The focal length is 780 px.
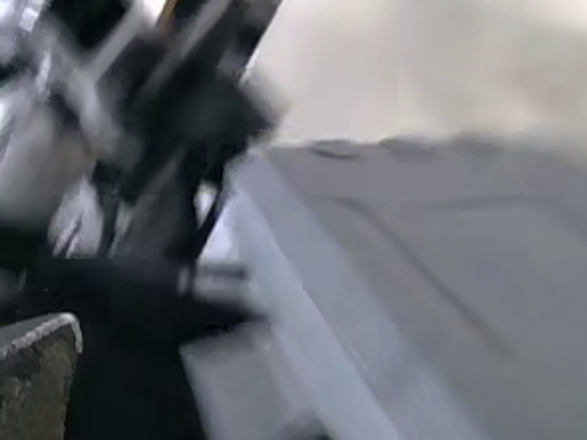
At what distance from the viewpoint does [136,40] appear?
0.350 m

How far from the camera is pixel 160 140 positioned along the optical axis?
1.081ft

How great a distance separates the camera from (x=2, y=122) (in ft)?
1.267

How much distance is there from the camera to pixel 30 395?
83 mm

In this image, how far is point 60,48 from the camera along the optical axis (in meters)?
0.351

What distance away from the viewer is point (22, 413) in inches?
3.13

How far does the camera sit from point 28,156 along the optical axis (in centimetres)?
38.9
